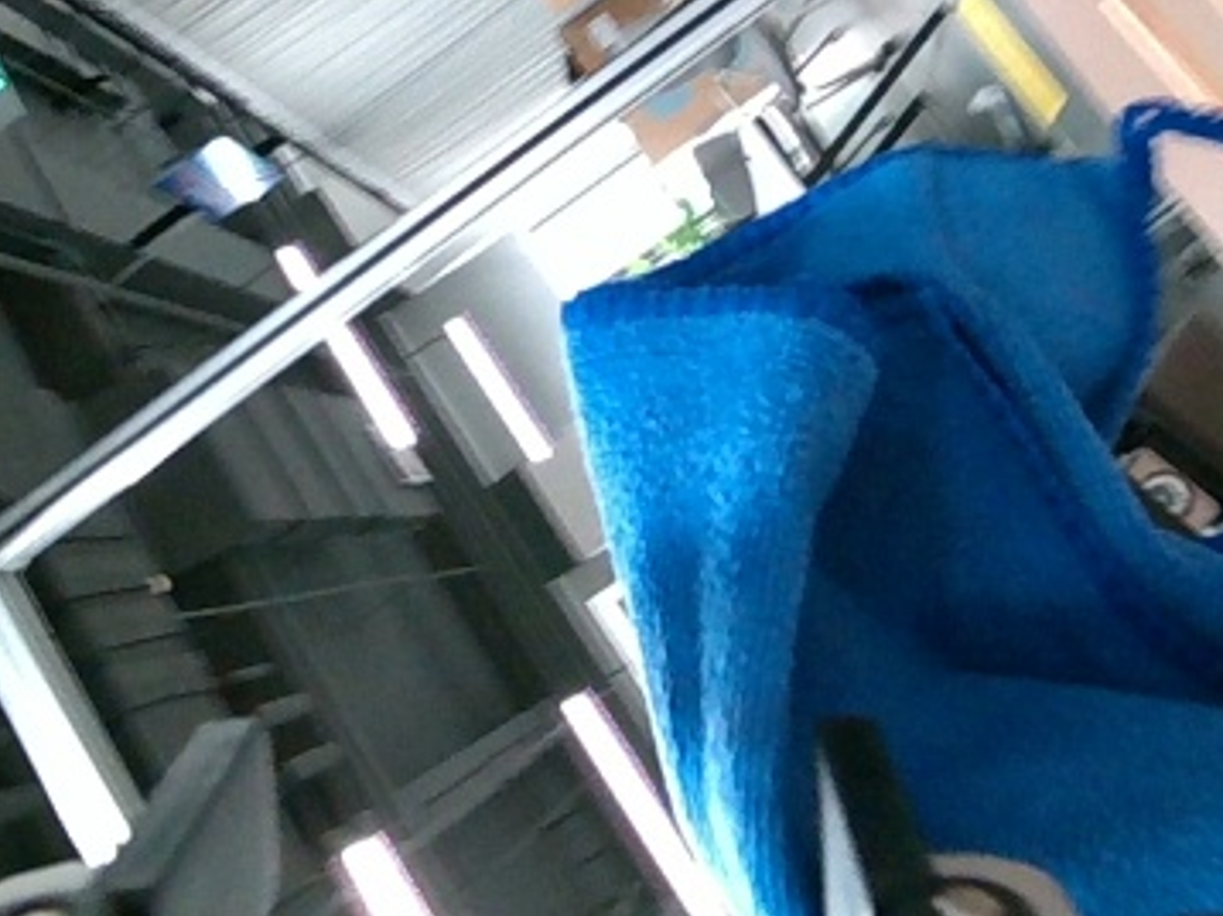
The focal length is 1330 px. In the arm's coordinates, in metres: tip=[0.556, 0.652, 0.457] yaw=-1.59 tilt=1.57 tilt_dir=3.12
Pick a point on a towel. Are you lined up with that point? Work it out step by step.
Towel: pixel (855, 415)
Where the gripper would land, going straight down: (726, 650)
Gap right in the picture ~ -0.014 m, ignoring height (the point only appears right of the landing spot because of the viewpoint)
Gap up in the picture ~ -0.007 m, ignoring height (the point only appears above the landing spot because of the viewpoint)
Picture right, in the arm's axes = (cos(yaw), sin(yaw)) = (cos(-1.59), sin(-1.59)) = (-0.019, -1.000)
Picture up, in the arm's axes = (-sin(yaw), cos(yaw)) = (1.000, -0.019)
Move = gap right * picture right + gap up * picture up = -0.014 * (-0.019, -1.000) + (-0.007) * (1.000, -0.019) = (-0.007, 0.014) m
Target = tip + move = (0.556, 0.652) + (-0.007, 0.014) = (0.549, 0.666) m
Length of the move = sqrt((-0.007)**2 + 0.014**2) = 0.016 m
Lined up (within 0.02 m)? 0.016 < 0.02, so yes
